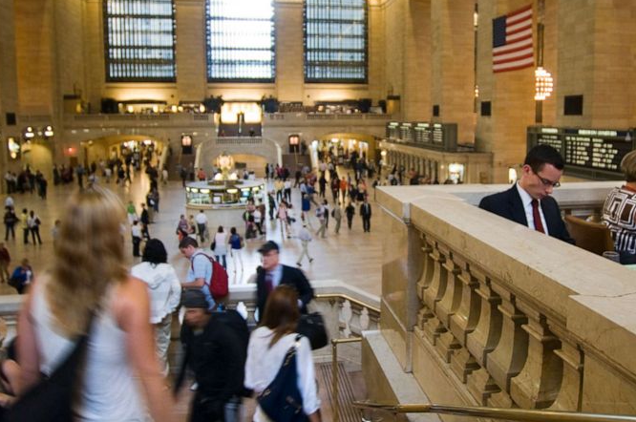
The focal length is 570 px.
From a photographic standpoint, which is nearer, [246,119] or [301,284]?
[301,284]

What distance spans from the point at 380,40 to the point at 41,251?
30782 mm

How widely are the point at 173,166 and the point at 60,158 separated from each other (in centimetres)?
650

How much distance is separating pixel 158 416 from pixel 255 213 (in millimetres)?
14973

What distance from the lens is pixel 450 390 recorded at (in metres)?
2.53

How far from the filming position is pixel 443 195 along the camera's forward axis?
348 centimetres

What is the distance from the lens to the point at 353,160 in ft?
97.3

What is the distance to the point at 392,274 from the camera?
3.47m

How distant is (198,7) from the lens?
129 ft

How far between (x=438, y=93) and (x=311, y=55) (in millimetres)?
17950

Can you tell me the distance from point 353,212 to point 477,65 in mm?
8683

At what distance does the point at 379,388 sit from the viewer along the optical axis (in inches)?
132

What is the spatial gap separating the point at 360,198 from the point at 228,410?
16.3 metres

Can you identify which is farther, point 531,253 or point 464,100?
point 464,100

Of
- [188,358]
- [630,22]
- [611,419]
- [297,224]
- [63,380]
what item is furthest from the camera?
[297,224]

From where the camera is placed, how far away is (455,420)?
2.45 metres

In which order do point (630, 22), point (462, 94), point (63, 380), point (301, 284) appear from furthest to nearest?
point (462, 94) → point (630, 22) → point (301, 284) → point (63, 380)

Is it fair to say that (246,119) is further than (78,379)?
Yes

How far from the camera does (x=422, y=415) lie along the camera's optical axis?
2.68 metres

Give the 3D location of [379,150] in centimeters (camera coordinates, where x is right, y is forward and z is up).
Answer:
(390, 3526, 382)

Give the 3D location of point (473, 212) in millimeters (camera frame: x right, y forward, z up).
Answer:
(768, 2748, -7)

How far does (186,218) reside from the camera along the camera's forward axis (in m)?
17.1

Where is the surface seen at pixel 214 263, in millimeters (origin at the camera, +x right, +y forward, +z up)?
(-946, 5449, -474)
